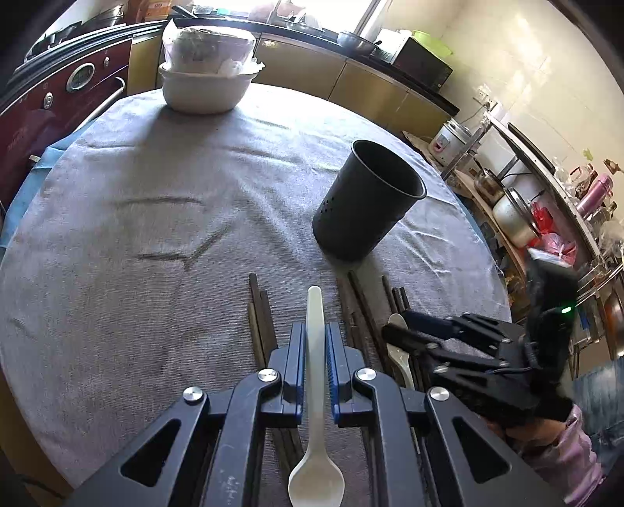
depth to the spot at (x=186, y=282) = 6.9 in
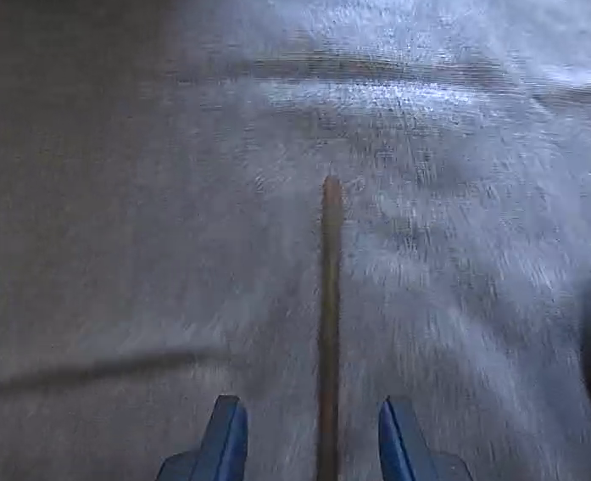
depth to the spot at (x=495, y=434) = 5.9 in
